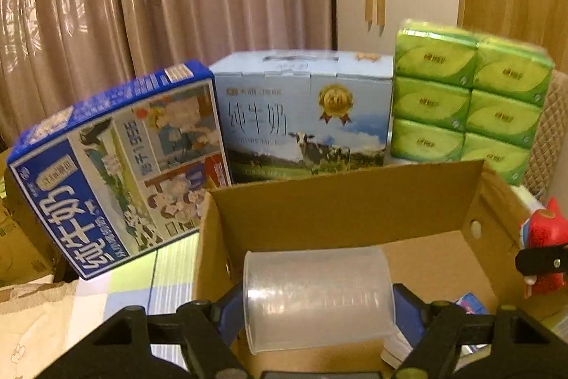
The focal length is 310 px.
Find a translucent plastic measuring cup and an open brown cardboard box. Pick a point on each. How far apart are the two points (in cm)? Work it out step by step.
Translucent plastic measuring cup: pixel (317, 301), depth ≈ 13.3 cm
Open brown cardboard box: pixel (347, 204), depth ≈ 35.0 cm
Gap in the image plane ≈ 5.8 cm
Depth gap = 35.0 − 13.3 = 21.7 cm
Total distance = √(gap in the image plane² + depth gap²) = √(5.8² + 21.7²) = 22.5 cm
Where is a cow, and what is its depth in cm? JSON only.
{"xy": [313, 151], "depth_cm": 44.2}
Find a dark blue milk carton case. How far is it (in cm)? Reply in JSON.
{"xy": [120, 167], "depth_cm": 30.7}
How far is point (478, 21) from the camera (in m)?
0.501
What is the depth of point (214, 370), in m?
0.062
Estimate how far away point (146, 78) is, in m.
0.326
